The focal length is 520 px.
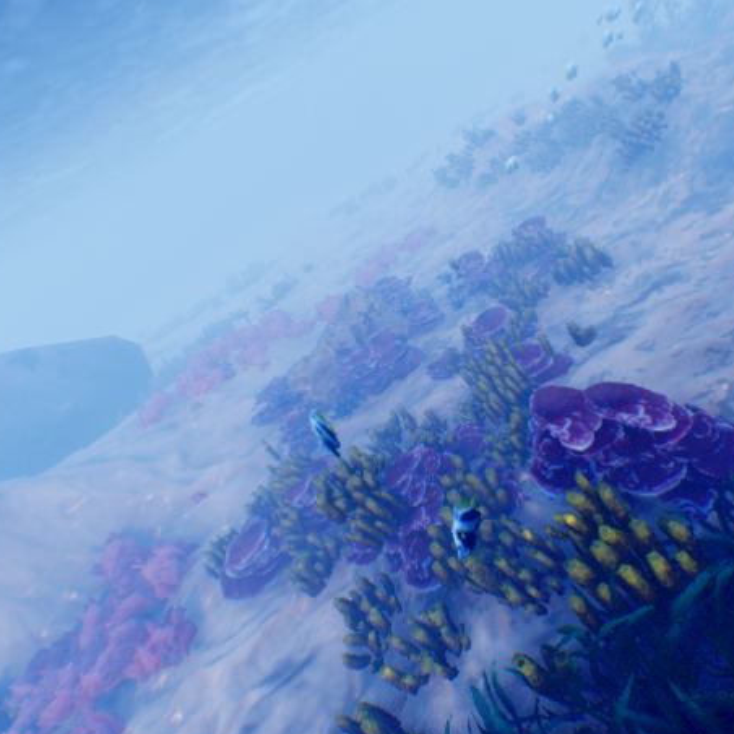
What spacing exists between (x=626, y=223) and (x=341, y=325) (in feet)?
26.9

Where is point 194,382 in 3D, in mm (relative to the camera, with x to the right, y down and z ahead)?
(-6270, 491, 20122)

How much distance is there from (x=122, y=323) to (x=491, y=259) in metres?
65.7

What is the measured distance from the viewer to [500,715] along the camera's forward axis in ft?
15.5

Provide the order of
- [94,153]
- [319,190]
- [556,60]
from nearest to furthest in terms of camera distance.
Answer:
[94,153]
[556,60]
[319,190]

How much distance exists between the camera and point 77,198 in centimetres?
5099

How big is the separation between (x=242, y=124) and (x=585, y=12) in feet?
176

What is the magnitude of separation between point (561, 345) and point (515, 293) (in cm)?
301

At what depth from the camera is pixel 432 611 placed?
20.5 ft

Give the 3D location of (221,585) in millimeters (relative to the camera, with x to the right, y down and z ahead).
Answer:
(-2739, 4195, 10717)

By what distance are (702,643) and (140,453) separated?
1571 centimetres

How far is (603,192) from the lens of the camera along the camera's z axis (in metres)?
15.0

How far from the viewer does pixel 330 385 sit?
47.3 ft

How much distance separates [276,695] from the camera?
7992 millimetres

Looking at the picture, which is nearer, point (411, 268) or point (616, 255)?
point (616, 255)

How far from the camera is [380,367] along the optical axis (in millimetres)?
13383

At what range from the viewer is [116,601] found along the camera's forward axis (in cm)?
1228

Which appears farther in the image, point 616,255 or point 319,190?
point 319,190

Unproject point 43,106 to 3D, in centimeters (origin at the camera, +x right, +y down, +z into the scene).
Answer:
(-1356, -1113, 2299)

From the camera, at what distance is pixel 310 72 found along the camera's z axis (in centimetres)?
6637

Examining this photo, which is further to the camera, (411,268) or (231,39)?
(231,39)

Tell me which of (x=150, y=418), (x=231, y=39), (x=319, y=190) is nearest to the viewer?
(x=150, y=418)

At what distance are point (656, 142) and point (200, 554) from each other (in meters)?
16.0
